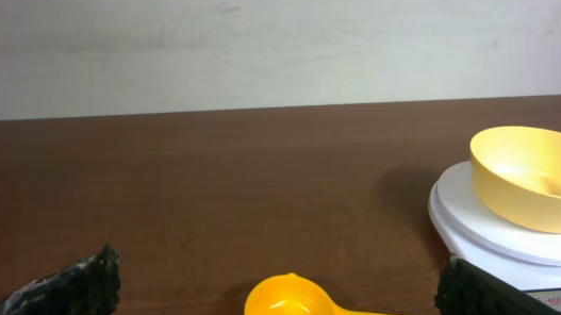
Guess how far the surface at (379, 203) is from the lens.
38.5 cm.
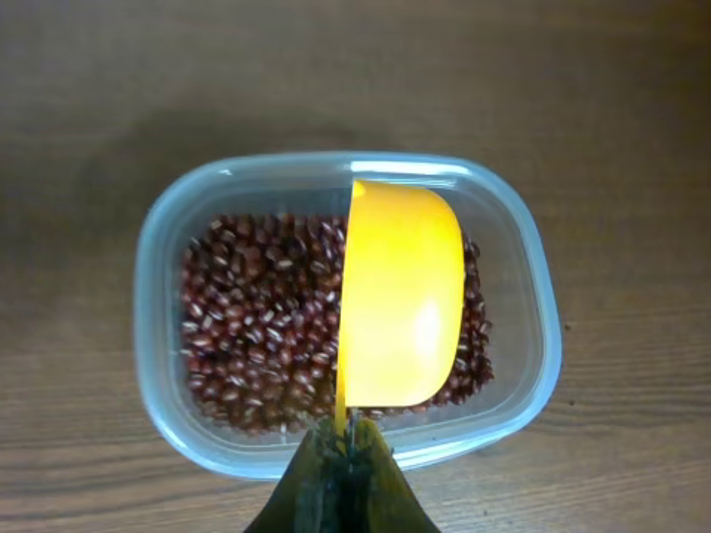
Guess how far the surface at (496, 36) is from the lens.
33.6 cm.
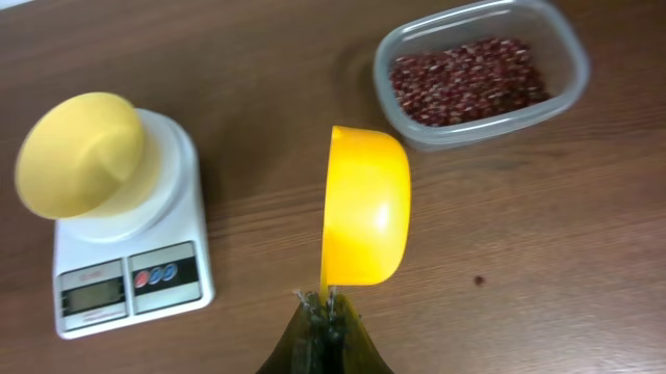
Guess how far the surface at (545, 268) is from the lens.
29.0 cm.
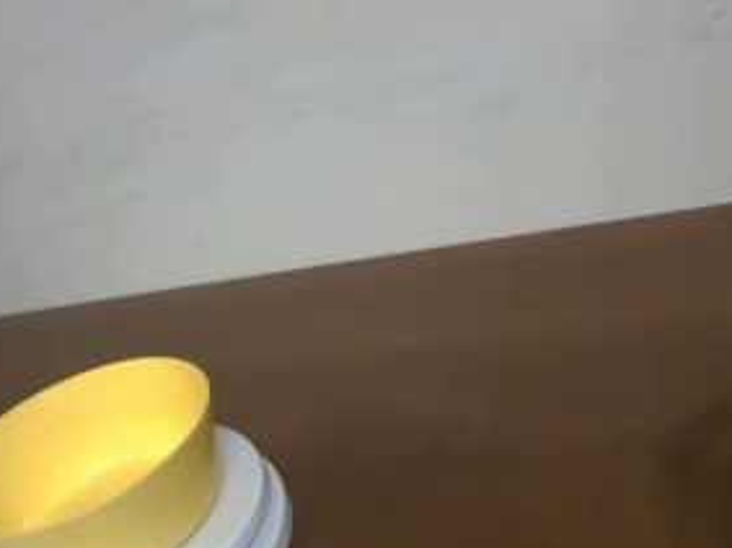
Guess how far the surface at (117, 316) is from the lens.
70.4 cm.
